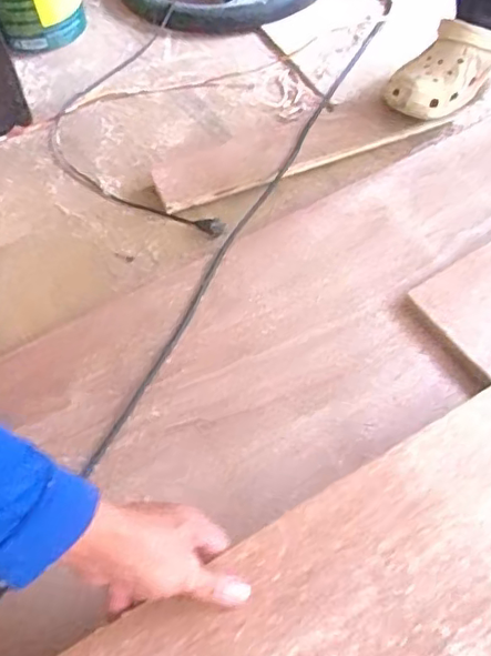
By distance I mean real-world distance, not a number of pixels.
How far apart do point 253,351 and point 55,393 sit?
0.728 feet

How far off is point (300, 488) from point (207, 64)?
720mm

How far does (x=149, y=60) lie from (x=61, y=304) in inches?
19.25

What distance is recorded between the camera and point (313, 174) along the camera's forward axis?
35.00 inches

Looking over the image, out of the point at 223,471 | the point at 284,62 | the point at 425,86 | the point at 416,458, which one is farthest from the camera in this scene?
the point at 284,62

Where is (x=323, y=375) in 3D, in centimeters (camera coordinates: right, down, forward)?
(8.5, 5.2, 70.0)

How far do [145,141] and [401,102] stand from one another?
1.227 feet

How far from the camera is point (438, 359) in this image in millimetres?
690

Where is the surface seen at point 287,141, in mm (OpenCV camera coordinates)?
(61, -270, 920)

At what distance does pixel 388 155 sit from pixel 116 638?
698 millimetres

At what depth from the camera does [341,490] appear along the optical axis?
56.9 centimetres

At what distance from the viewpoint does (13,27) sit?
104.1cm

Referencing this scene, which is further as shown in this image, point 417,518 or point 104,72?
point 104,72

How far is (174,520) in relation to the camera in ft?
1.588

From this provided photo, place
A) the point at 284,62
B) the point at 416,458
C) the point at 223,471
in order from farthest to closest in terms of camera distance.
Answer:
the point at 284,62 → the point at 223,471 → the point at 416,458

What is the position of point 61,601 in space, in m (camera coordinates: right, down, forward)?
(-0.169, 0.250, 0.604)

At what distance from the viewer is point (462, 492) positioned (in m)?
0.569

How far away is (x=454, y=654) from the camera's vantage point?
49.7 centimetres

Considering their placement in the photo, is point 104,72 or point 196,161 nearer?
point 196,161

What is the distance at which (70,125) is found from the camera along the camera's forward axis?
3.217ft

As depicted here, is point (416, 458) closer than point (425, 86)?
Yes

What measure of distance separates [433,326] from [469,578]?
27.8 centimetres

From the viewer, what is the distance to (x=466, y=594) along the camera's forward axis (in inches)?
20.43
